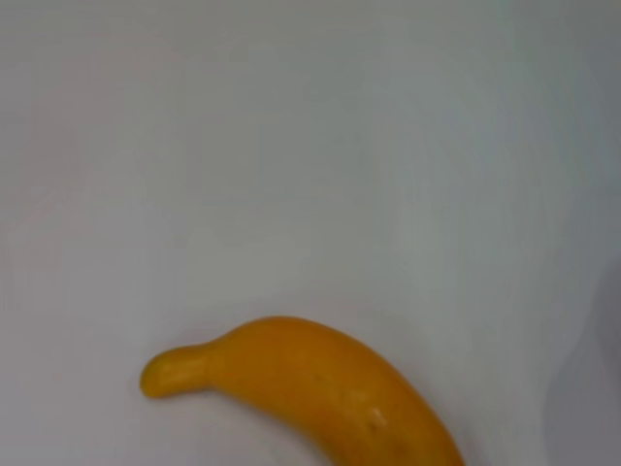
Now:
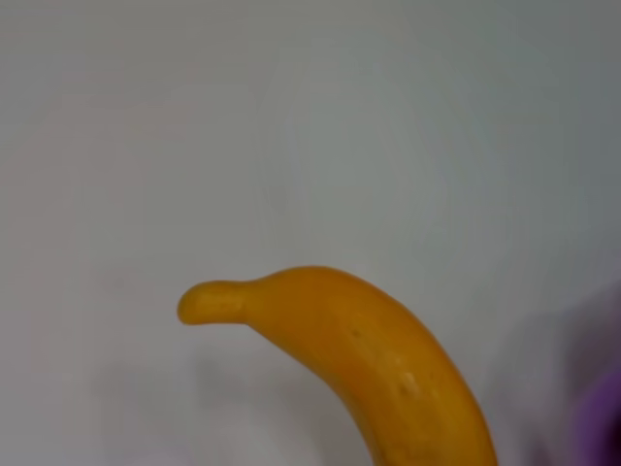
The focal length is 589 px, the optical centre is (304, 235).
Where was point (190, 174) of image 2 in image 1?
[246, 54]
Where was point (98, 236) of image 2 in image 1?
[135, 119]
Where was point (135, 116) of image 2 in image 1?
out of view
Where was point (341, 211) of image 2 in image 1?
[425, 107]
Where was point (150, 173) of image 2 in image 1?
[199, 50]
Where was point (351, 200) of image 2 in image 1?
[439, 95]
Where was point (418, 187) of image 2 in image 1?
[523, 84]
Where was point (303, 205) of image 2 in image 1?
[379, 97]
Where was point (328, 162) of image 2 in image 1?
[412, 49]
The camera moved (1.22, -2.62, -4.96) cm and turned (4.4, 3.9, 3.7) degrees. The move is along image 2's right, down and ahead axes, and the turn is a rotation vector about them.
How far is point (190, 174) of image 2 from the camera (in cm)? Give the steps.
Same point in image 1: (246, 54)
Lens distortion: small
Corrected for the turn = (246, 54) rotated by (-4.4, -3.9, -3.7) degrees = (197, 106)
Disparity in y = 106 - 174 = -68 px
Pixels from centre = 106 - 235 = -129 px
Depth = (focal length * move down - pixels from centre * move ahead) / disparity = (589 * (-2.62) - (-129) * (-4.96)) / (-68) = (-1543.18 - 639.84) / (-68) = -2183.02 / (-68) = 32.1 cm
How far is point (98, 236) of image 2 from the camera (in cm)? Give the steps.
Same point in image 1: (135, 119)
Lens distortion: small
Corrected for the turn = (135, 119) rotated by (-4.4, -3.9, -3.7) degrees = (87, 176)
Disparity in y = 176 - 236 = -60 px
Pixels from centre = 176 - 235 = -59 px
Depth = (focal length * move down - pixels from centre * move ahead) / disparity = (589 * (-2.62) - (-59) * (-4.96)) / (-60) = (-1543.18 - 292.64) / (-60) = -1835.82 / (-60) = 30.6 cm
